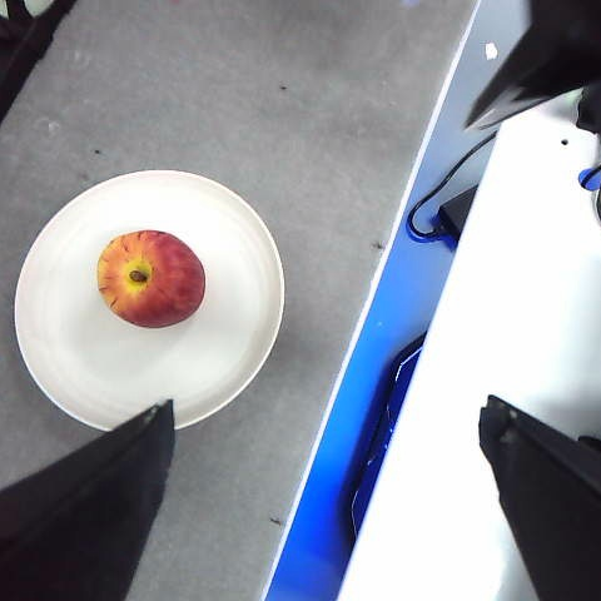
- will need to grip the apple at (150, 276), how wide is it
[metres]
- My estimate is 0.072 m.
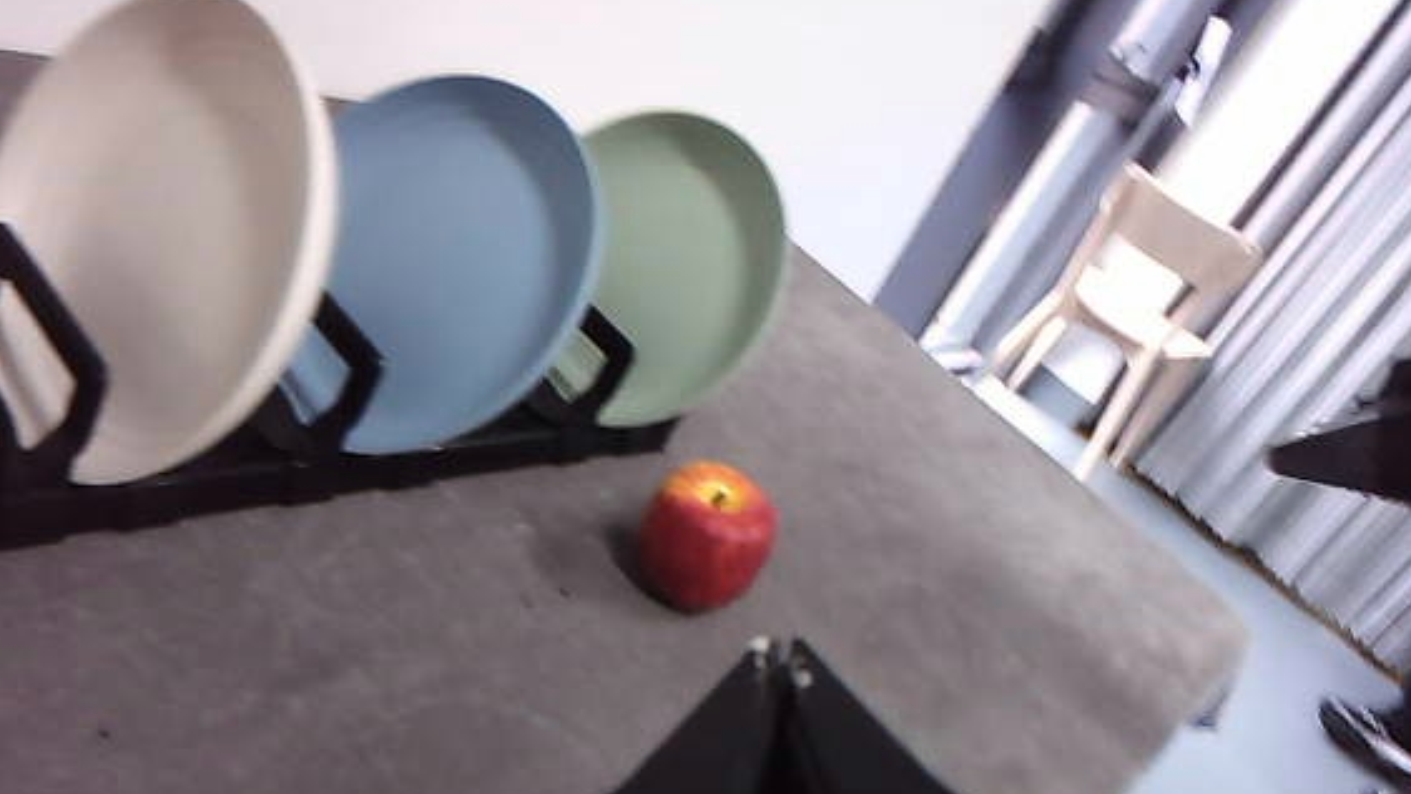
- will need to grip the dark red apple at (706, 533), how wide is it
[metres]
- My estimate is 0.066 m.
